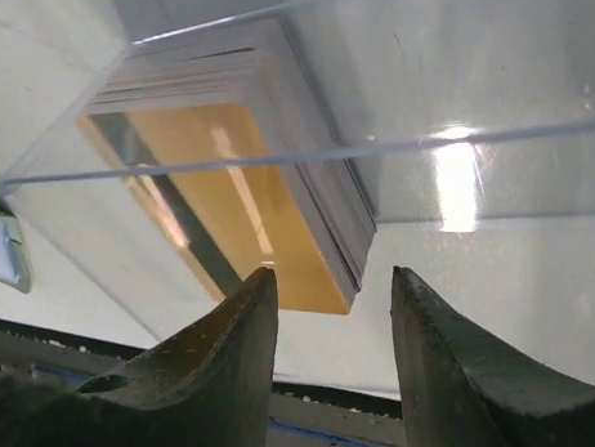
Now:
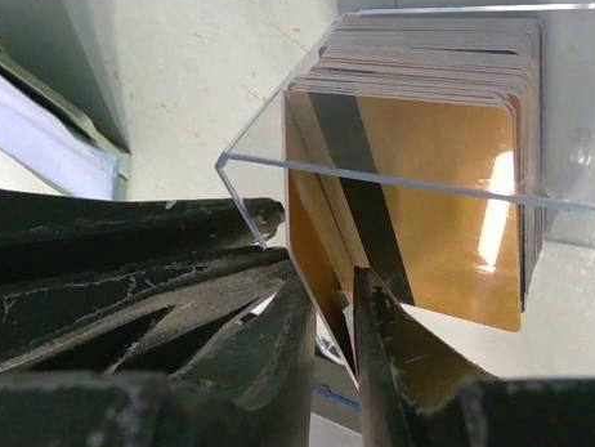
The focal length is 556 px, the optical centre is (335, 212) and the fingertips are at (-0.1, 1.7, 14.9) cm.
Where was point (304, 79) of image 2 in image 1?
[87, 105]
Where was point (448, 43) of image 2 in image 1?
[205, 51]
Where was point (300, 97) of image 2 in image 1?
[84, 120]
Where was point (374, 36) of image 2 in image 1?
[150, 58]
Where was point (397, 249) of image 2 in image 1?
[215, 245]
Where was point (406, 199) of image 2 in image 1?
[194, 189]
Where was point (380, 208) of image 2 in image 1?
[185, 206]
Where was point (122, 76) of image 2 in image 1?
out of view
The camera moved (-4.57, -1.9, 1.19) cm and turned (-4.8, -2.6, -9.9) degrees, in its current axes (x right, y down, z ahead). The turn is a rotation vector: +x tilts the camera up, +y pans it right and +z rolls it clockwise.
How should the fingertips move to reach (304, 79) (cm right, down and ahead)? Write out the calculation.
In image 1: (87, 105)
Lens distortion: small
Corrected for the turn = (87, 105) rotated by (4.8, 2.6, 9.9) degrees = (137, 19)
Parallax in x = 137 - 304 = -167 px
Pixels from centre = 137 - 335 = -198 px
Depth = (focal length * move right - pixels from centre * move ahead) / parallax = (556 * (-4.57) - (-198) * 1.19) / (-167) = (-2540.92 - (-235.62)) / (-167) = -2305.3 / (-167) = 13.8 cm
Right of the camera = (x - centre x) * depth / focal length = (304 - 335) * 13.8 / 556 = -0.8 cm
Down from the camera = (y - centre y) * depth / focal length = (79 - 212) * 13.8 / 556 = -3.3 cm
From the fingertips = (right, down, depth) - fingertips = (-0.8, -3.3, 13.8) - (-0.1, 1.7, 14.9) = (-0.7, -5.0, -1.1) cm
Would the fingertips close on that exact spot? no
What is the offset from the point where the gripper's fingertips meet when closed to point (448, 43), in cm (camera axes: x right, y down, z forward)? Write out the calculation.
In image 1: (205, 51)
Lens distortion: small
Corrected for the turn = (205, 51) rotated by (4.8, 2.6, 9.9) degrees = (262, -18)
Parallax in x = 262 - 448 = -186 px
Pixels from centre = 262 - 335 = -73 px
Depth = (focal length * move right - pixels from centre * move ahead) / parallax = (556 * (-4.57) - (-73) * 1.19) / (-186) = (-2540.92 - (-86.87)) / (-186) = -2454.05 / (-186) = 13.2 cm
Right of the camera = (x - centre x) * depth / focal length = (448 - 335) * 13.2 / 556 = 2.7 cm
Down from the camera = (y - centre y) * depth / focal length = (43 - 212) * 13.2 / 556 = -4.0 cm
From the fingertips = (right, down, depth) - fingertips = (2.7, -4.0, 13.2) - (-0.1, 1.7, 14.9) = (2.8, -5.7, -1.7) cm
Would the fingertips close on that exact spot? no
